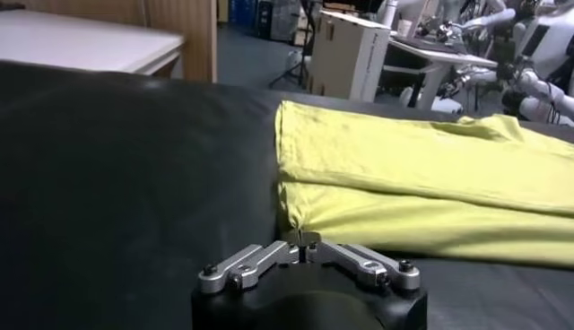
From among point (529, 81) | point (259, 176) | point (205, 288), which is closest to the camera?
point (205, 288)

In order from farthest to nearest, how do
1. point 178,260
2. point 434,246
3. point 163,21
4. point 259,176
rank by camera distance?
point 163,21
point 259,176
point 434,246
point 178,260

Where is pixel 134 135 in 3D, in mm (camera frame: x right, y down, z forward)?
(-185, -37, 355)

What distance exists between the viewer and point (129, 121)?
385 mm

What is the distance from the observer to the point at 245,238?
0.780 feet

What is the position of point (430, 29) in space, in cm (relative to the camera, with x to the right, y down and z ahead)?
(139.0, -133.3, 284.7)

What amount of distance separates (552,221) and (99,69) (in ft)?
2.383

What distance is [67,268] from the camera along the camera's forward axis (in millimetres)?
193

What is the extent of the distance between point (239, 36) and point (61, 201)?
20.190 ft

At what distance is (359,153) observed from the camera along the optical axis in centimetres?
38.3

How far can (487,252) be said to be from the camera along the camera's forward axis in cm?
25.3

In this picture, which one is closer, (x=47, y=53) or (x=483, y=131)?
(x=483, y=131)

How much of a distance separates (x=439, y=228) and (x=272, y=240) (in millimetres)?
146

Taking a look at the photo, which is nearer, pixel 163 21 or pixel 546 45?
pixel 163 21

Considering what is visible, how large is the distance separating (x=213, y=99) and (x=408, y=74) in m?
3.715

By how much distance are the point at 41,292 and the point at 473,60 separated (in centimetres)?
156.1

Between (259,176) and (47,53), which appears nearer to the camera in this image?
(259,176)

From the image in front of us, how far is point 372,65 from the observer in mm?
1148

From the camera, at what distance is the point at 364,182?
31.7 centimetres

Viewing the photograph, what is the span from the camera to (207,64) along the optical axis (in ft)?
3.307

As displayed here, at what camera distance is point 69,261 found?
197 mm

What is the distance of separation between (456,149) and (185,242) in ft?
1.317

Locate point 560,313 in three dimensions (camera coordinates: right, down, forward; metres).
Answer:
(0.200, 0.108, 0.215)
